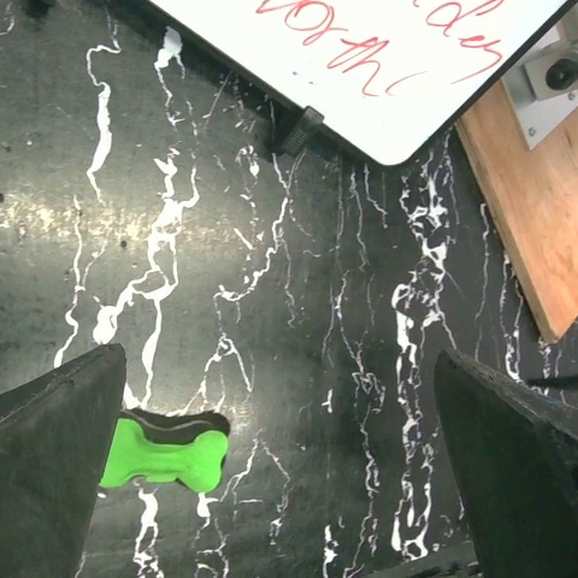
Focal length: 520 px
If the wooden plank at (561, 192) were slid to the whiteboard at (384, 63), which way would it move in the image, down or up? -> Up
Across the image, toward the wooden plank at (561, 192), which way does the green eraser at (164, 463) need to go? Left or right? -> Right
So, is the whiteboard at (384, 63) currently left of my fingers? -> No
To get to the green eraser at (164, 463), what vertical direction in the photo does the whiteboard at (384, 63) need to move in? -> Down
